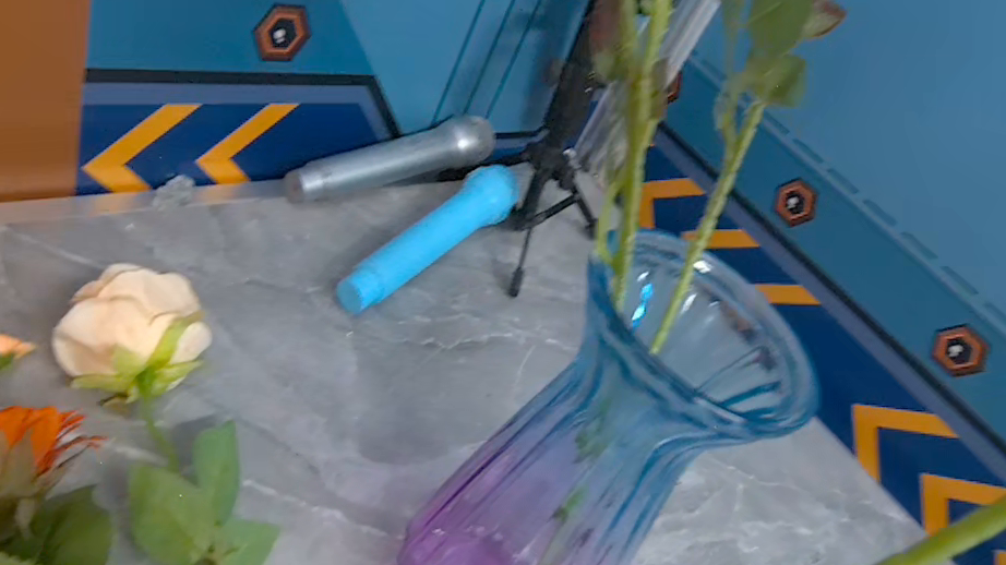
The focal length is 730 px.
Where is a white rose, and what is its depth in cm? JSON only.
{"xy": [124, 311], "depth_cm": 39.0}
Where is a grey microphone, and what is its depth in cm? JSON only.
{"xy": [458, 143], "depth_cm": 69.2}
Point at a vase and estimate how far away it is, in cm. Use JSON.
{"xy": [524, 538], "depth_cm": 33.1}
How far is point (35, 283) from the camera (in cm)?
44.2
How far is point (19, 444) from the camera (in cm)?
30.5
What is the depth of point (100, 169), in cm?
52.9
